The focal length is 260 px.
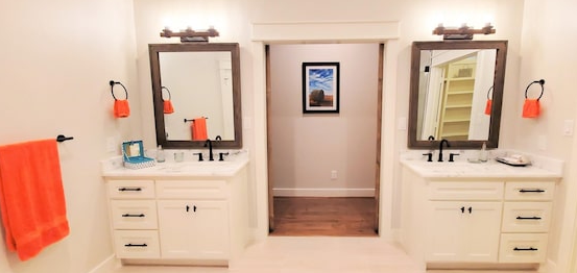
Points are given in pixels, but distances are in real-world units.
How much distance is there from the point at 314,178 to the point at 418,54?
91.6 inches

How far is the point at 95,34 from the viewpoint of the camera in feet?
7.07

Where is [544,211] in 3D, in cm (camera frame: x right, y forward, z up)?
(209, 207, -61)

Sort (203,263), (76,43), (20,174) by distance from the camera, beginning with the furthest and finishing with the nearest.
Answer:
(203,263) → (76,43) → (20,174)

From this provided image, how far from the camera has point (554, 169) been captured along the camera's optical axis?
2046 millimetres

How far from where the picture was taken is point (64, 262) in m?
1.93

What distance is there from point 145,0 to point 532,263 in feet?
14.0

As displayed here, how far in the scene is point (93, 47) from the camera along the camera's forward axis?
7.01 ft

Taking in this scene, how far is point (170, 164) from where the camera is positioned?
8.51 feet

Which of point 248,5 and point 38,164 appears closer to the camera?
point 38,164

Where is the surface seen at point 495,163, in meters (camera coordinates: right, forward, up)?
(1.98, 2.44, -0.25)

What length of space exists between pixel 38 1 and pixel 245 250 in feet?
8.18

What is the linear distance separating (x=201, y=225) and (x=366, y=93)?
2834 millimetres

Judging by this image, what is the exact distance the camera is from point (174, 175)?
87.9 inches

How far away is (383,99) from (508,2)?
4.72 feet

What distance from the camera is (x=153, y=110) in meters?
2.71

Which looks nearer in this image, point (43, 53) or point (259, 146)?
point (43, 53)

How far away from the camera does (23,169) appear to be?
5.20ft

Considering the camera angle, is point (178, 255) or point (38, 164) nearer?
point (38, 164)

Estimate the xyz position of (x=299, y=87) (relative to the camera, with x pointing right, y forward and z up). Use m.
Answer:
(0.18, 3.89, 0.74)

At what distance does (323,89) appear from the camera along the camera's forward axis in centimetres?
388

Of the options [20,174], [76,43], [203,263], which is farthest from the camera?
[203,263]

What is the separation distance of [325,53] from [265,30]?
57.9 inches
